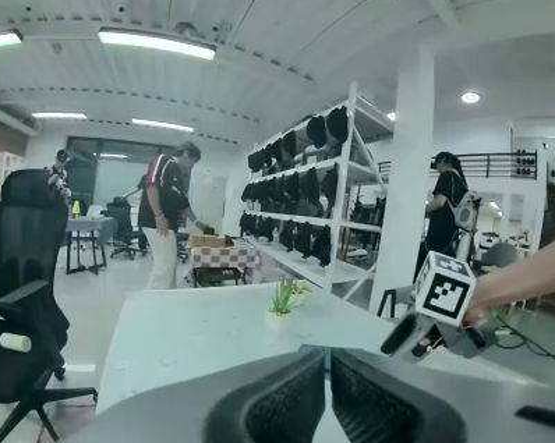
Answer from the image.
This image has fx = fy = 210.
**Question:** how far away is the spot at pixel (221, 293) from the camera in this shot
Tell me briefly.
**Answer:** The spot at pixel (221, 293) appears at a camera distance of 64.4 centimetres.

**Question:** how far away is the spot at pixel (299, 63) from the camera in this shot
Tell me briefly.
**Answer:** The spot at pixel (299, 63) appears at a camera distance of 235.9 centimetres.

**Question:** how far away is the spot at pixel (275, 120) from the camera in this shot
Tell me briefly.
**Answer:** The spot at pixel (275, 120) appears at a camera distance of 417.1 centimetres.

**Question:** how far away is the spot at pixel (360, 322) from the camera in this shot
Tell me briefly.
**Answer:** The spot at pixel (360, 322) appears at a camera distance of 49.4 centimetres.

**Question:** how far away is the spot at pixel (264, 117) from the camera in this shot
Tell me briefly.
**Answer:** The spot at pixel (264, 117) appears at a camera distance of 409.7 centimetres.

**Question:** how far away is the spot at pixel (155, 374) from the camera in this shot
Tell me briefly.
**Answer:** The spot at pixel (155, 374) appears at a camera distance of 27.9 centimetres.

